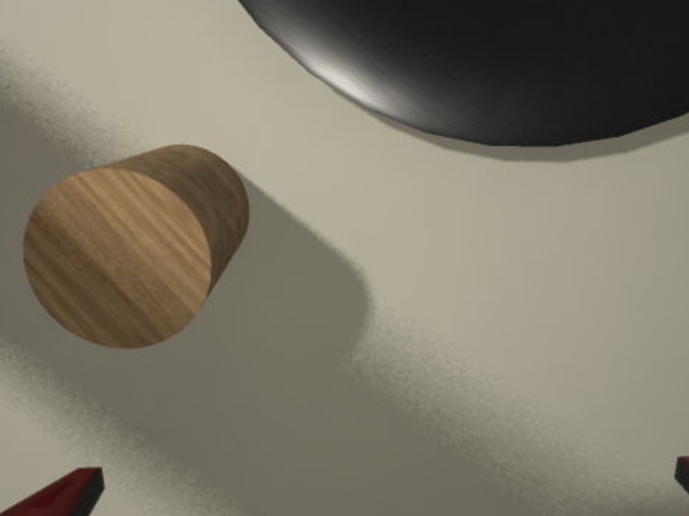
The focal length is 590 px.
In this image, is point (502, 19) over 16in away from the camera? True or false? False
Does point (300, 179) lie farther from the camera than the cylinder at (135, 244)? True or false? True
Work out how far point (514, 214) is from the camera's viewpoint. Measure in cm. 23.9
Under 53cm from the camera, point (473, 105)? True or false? True
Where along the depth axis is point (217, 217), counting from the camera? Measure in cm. 17.9
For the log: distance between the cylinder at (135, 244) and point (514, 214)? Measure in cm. 14.8
